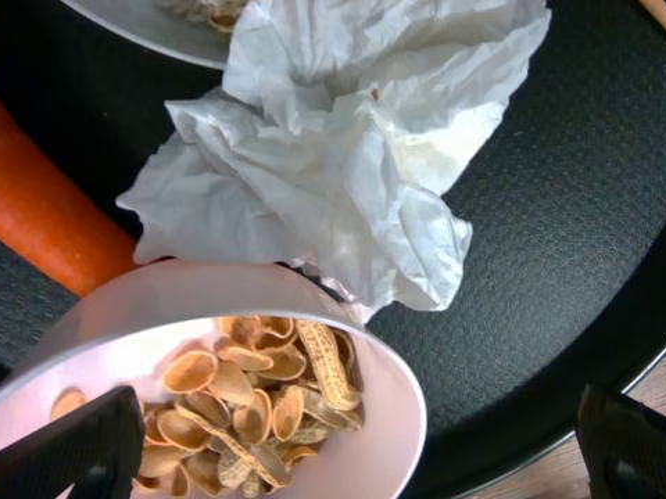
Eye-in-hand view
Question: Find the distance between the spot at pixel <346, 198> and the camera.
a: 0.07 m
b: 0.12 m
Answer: b

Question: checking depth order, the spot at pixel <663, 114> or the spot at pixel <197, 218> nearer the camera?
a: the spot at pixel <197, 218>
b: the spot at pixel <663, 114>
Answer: a

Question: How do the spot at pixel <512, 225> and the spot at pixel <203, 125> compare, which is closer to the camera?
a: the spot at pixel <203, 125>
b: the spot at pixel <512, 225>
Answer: a

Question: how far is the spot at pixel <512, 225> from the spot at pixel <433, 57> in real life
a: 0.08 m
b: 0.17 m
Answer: a

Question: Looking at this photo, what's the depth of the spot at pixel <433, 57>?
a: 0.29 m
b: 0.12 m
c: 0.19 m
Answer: b

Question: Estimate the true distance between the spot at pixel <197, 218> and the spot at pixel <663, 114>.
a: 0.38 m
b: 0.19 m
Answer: b

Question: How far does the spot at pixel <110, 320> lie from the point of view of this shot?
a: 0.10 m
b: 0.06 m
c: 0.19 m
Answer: a

